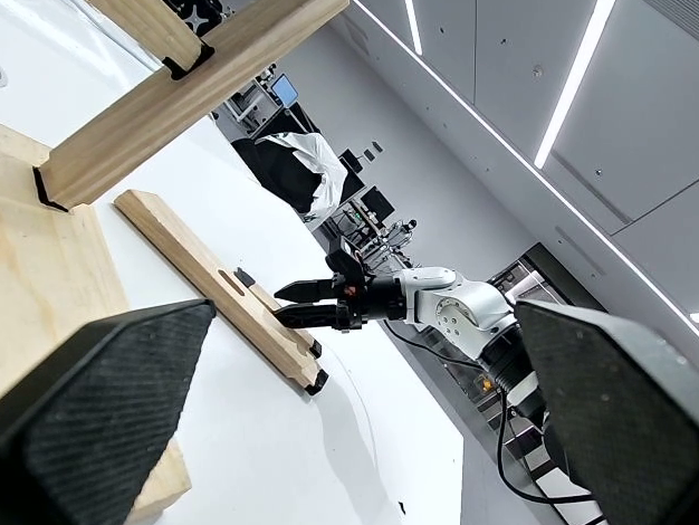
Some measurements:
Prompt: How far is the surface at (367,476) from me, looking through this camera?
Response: Its depth is about 30 cm.

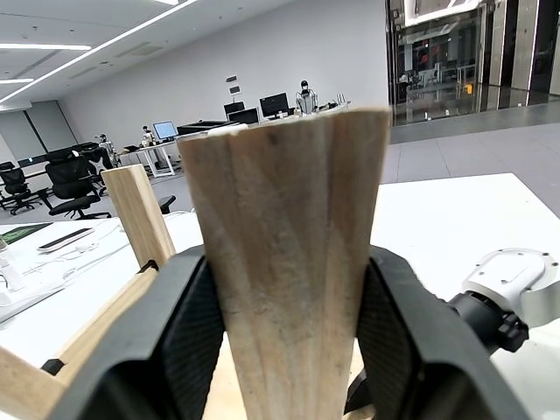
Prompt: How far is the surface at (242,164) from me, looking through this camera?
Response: Its depth is about 6 cm.

